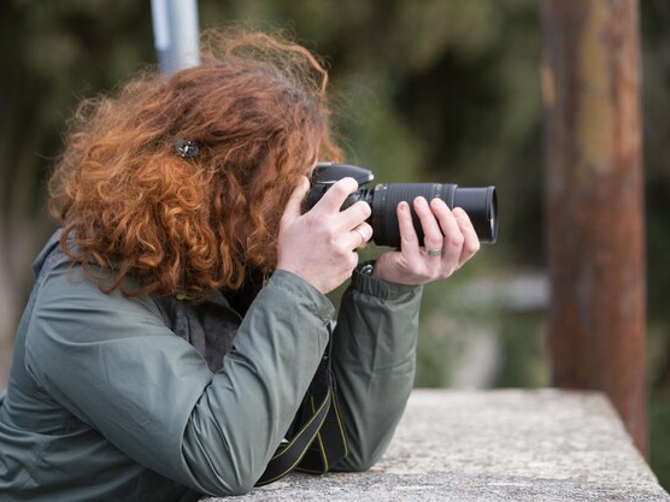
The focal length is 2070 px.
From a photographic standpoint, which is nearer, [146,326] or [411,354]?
[146,326]

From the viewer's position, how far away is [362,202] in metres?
3.81

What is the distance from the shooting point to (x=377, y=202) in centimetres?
398

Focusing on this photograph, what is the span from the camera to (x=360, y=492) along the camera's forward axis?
3975 mm

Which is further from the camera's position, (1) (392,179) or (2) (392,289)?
(1) (392,179)

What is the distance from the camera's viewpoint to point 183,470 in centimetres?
346

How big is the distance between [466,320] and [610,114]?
911cm

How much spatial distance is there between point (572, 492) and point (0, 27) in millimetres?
8764

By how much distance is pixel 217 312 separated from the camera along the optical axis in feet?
13.5

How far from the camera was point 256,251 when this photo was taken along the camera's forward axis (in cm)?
388

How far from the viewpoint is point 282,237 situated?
12.4 feet

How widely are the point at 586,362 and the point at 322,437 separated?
11.6 feet

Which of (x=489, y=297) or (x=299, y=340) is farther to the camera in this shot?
(x=489, y=297)

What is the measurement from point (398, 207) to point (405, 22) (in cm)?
1039

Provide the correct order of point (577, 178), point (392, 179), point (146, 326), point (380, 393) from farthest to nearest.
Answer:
point (392, 179) → point (577, 178) → point (380, 393) → point (146, 326)

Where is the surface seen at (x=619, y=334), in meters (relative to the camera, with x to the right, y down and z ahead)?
(1.06, 0.31, 7.67)

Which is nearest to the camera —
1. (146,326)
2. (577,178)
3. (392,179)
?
(146,326)

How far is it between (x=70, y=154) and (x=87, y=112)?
17.6 inches

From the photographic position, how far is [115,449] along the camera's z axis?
149 inches

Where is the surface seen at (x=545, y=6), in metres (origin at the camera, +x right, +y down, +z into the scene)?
(0.79, -0.92, 7.75)

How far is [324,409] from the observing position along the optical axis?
4.11 metres

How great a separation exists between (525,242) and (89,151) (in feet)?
86.5

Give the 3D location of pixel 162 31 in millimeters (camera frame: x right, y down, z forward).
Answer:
(-487, -617, 5824)
